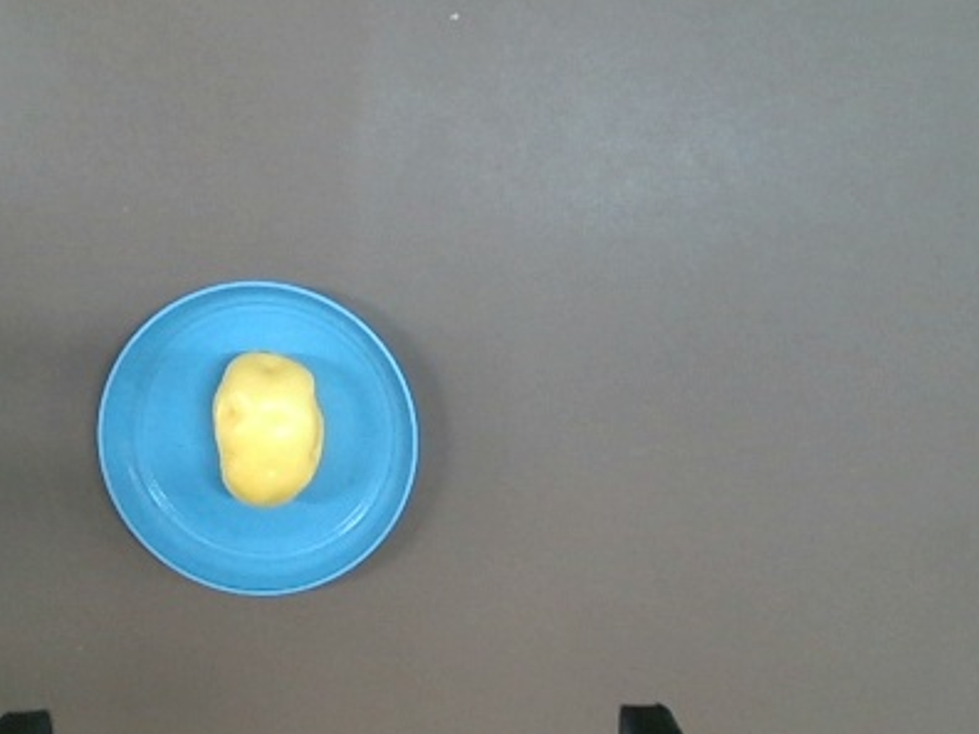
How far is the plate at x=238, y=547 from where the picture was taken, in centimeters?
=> 61.4 centimeters
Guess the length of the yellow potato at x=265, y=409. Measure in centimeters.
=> 8.9 centimeters
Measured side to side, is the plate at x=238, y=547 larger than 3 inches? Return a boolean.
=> true
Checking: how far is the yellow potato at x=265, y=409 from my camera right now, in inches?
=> 21.8 inches
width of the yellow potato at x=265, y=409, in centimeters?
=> 6.2 centimeters
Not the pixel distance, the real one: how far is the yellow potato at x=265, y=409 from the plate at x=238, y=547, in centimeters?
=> 11.3 centimeters
